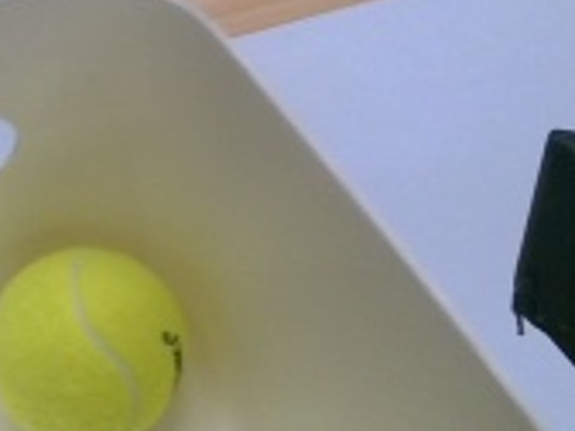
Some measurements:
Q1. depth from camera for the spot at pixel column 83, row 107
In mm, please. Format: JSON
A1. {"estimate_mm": 215}

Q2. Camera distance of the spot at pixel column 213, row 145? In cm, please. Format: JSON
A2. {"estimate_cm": 20.4}

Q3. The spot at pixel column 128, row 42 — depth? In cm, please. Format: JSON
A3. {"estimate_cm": 19.8}

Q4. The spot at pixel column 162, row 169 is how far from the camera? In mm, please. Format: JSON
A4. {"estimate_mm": 231}

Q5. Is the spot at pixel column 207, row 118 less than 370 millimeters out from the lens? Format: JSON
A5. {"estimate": true}

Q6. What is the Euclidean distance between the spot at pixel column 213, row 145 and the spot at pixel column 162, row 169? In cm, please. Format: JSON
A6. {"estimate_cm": 3.3}

